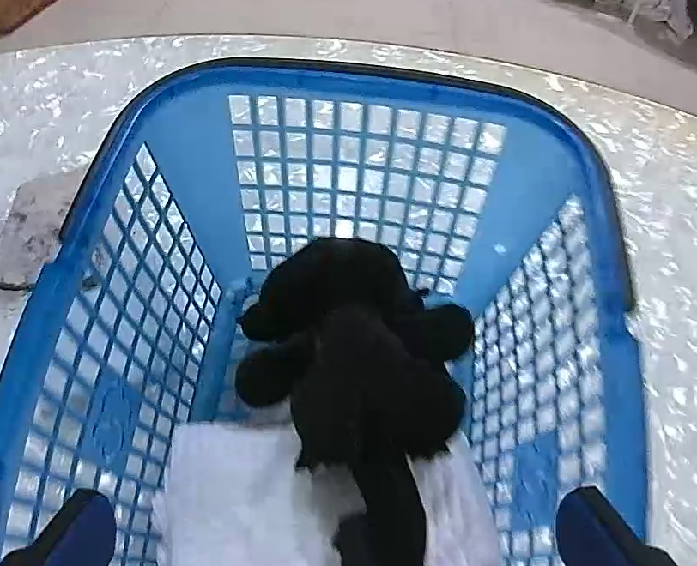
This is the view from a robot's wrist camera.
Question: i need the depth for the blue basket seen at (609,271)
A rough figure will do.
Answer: 17 cm

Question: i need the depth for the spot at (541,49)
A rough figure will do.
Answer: 119 cm

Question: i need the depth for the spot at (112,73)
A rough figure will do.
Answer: 40 cm

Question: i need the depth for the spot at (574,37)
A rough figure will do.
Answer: 125 cm

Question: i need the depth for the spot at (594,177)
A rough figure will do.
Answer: 19 cm

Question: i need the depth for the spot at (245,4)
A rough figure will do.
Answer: 123 cm

